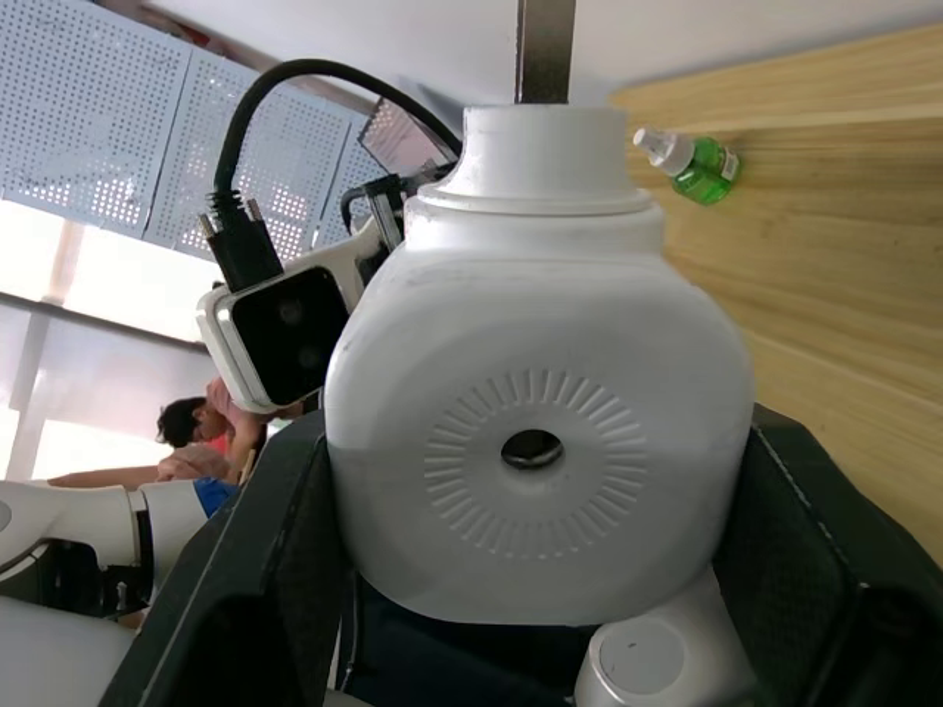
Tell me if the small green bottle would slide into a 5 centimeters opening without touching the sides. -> Yes.
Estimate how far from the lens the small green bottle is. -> Looks like 41.2 centimeters.
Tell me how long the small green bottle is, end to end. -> About 8.2 centimeters, I think.
